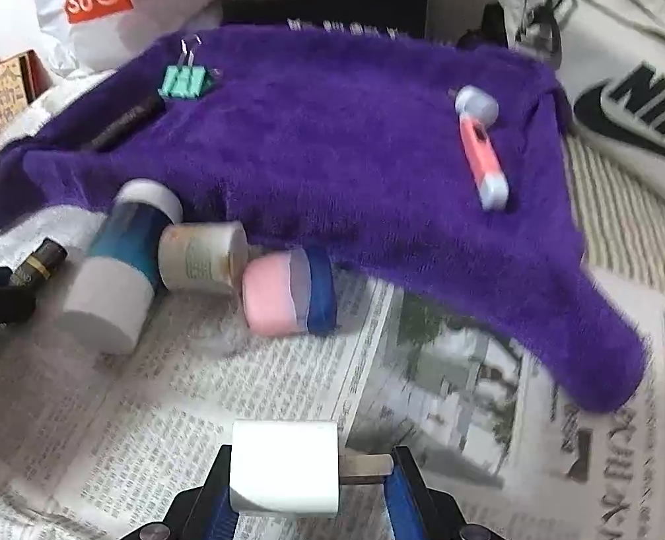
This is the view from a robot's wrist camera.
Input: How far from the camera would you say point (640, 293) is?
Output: It's about 17.1 cm away.
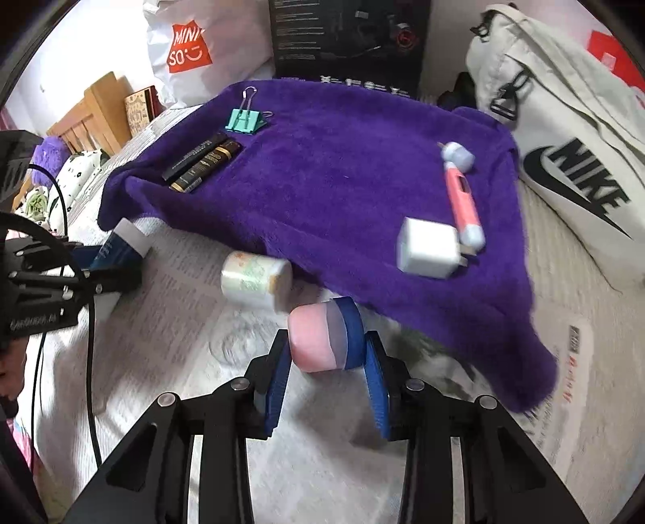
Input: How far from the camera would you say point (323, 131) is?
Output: It's about 22.0 cm away.
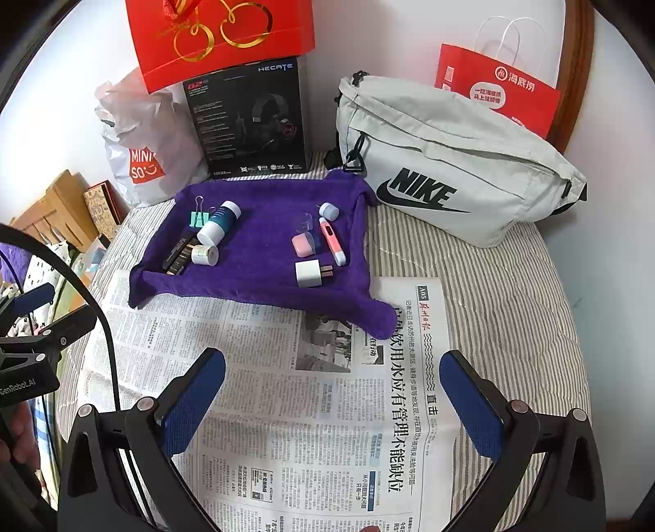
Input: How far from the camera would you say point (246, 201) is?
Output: It's about 41.1 cm away.
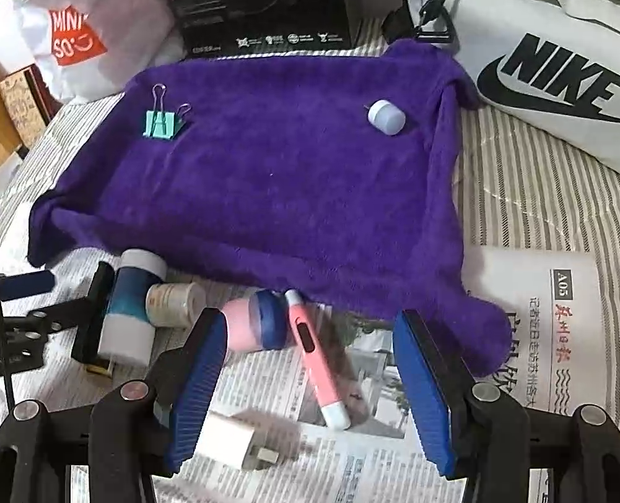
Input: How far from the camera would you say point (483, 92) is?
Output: It's about 27.5 cm away.
